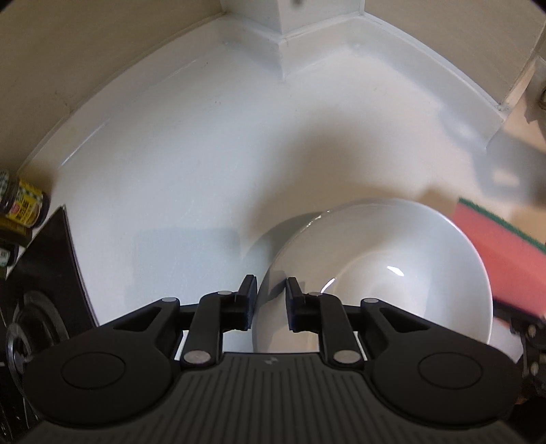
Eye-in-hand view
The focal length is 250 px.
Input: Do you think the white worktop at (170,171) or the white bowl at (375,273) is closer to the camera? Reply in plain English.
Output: Between the white worktop at (170,171) and the white bowl at (375,273), the one closer to the camera is the white bowl.
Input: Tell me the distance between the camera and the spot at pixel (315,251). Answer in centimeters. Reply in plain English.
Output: The distance between the lens and the spot at pixel (315,251) is 16 centimetres.
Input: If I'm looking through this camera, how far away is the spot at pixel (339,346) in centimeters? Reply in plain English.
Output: The range from the camera to the spot at pixel (339,346) is 6 centimetres.
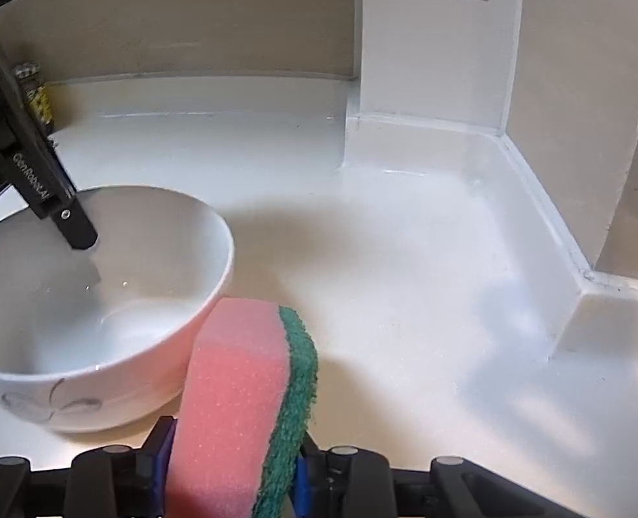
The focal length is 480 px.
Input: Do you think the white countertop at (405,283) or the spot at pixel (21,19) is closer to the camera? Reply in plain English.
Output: Between the white countertop at (405,283) and the spot at pixel (21,19), the one closer to the camera is the white countertop at (405,283).
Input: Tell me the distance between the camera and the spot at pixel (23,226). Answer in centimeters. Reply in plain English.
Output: The distance between the lens and the spot at pixel (23,226) is 25 centimetres.
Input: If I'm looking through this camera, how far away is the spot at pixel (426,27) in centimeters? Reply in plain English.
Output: The range from the camera to the spot at pixel (426,27) is 40 centimetres.
